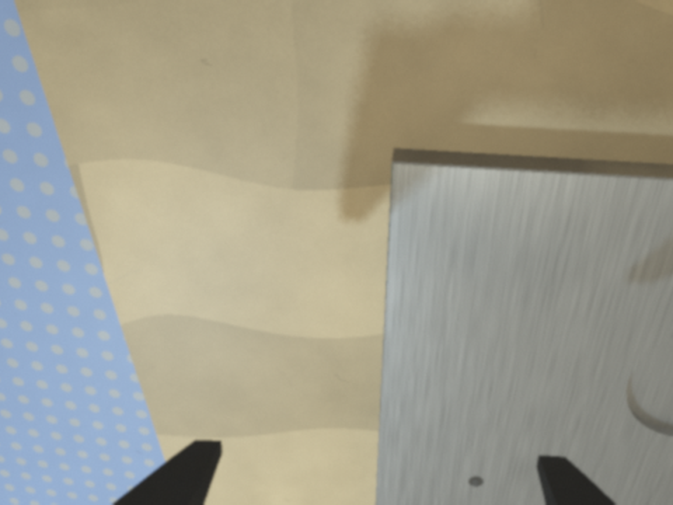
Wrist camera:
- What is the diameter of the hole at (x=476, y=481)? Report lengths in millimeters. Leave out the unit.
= 6
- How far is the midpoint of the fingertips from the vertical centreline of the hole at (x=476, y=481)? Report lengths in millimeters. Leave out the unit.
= 73
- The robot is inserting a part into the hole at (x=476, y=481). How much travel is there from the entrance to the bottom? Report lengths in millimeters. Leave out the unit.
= 3
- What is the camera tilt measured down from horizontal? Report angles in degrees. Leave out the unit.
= 59
